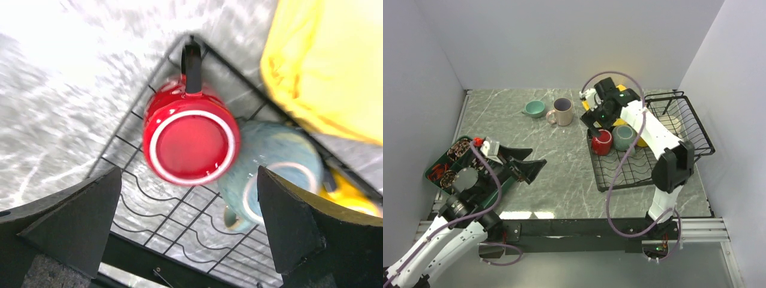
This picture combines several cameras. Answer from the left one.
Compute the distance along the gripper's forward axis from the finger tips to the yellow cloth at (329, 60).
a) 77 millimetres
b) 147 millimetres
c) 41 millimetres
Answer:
b
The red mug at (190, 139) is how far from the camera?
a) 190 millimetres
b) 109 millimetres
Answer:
a
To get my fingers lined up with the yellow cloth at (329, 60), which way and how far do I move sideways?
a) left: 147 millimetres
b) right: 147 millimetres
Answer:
b
